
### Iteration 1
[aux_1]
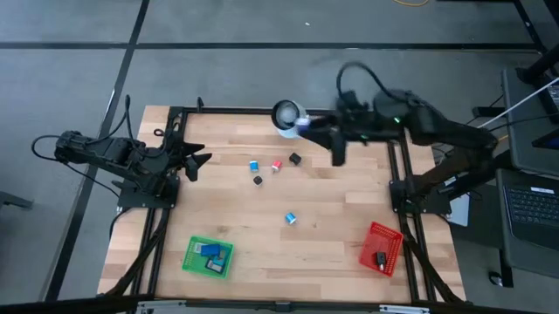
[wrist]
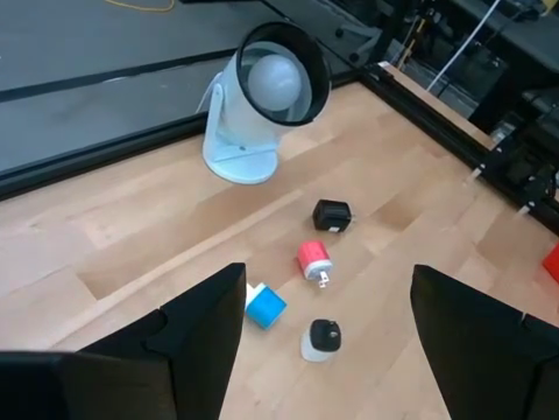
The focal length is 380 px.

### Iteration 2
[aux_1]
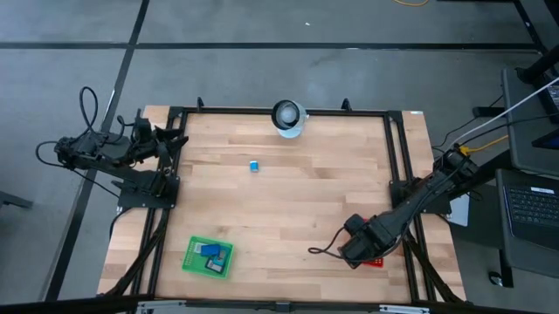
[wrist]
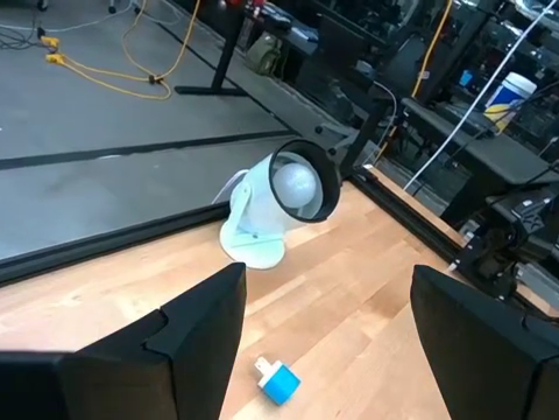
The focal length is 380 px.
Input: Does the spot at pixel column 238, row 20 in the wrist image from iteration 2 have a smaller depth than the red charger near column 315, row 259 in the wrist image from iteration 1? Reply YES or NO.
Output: NO
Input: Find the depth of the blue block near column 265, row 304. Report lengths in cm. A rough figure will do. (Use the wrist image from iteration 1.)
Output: about 36 centimeters
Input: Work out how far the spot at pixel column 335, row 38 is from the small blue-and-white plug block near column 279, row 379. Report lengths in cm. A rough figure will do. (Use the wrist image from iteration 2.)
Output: about 232 centimeters
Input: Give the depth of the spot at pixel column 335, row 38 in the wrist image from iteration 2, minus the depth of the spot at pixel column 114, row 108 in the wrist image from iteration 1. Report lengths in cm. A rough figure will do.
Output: 52 centimeters
